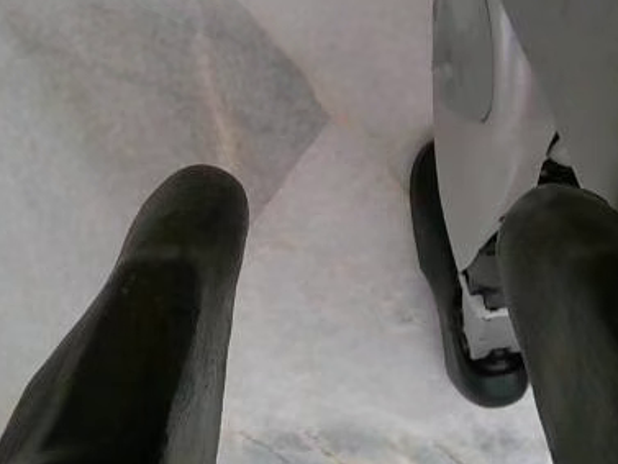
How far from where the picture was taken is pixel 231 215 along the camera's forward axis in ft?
0.32

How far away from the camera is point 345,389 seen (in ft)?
1.79

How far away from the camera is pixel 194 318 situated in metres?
0.07

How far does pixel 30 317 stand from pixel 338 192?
0.895 feet

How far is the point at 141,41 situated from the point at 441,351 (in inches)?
13.41

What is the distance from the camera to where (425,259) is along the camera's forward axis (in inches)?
20.47

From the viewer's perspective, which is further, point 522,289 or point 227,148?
point 227,148

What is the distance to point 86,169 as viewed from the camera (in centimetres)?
53.7

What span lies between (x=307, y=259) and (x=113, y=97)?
200 mm

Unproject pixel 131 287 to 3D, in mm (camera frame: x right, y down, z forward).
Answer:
(-18, 6, 70)

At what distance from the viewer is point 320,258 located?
533mm

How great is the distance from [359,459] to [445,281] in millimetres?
164

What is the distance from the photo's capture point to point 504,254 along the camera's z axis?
9.7 centimetres

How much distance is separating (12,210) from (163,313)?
0.53m

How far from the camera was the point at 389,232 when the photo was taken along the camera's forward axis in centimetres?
52.7

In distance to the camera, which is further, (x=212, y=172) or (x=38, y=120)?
(x=38, y=120)

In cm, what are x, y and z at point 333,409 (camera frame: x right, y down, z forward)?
(2.0, 14.2, 55.0)

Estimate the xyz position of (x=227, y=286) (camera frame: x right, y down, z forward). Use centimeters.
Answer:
(-1.1, 0.7, 9.0)

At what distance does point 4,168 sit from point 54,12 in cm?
13.1

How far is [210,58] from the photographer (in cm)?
51.6

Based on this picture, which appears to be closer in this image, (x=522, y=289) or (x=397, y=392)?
(x=522, y=289)
